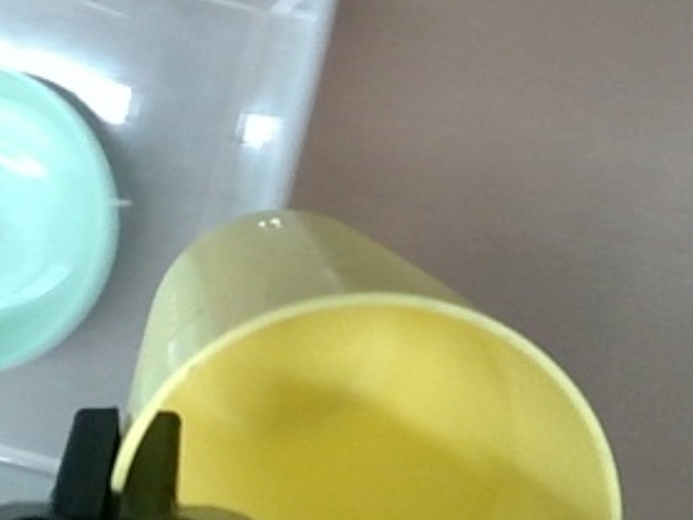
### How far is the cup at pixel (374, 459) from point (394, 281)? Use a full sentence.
Point (394, 281) lies at a distance from the cup at pixel (374, 459) of about 2.8 inches.

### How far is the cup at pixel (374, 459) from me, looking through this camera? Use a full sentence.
In this image, the depth of the cup at pixel (374, 459) is roughly 8.4 inches.

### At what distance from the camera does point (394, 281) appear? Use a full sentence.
From the viewpoint of this photo, point (394, 281) is 6.0 inches away.

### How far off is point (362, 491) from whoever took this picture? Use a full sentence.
Point (362, 491) sits 8.3 inches from the camera.

